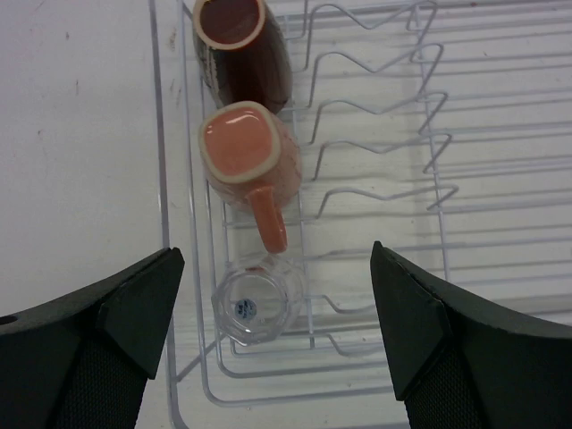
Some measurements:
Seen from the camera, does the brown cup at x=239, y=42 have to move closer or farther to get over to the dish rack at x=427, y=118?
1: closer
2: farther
2
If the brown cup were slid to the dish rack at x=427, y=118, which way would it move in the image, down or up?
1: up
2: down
2
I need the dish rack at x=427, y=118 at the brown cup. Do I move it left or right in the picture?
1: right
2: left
2
